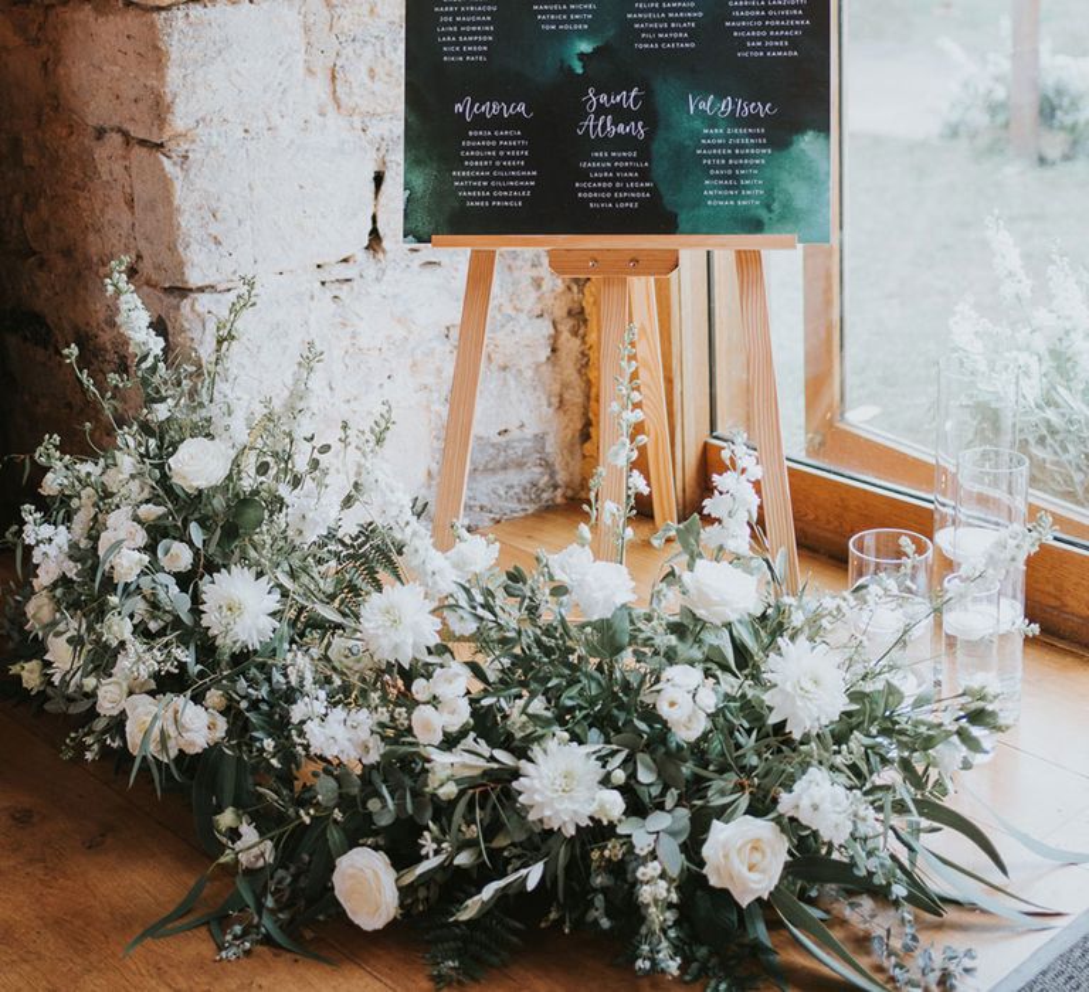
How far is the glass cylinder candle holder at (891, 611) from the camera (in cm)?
225.0
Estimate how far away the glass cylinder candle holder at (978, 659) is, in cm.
238.9
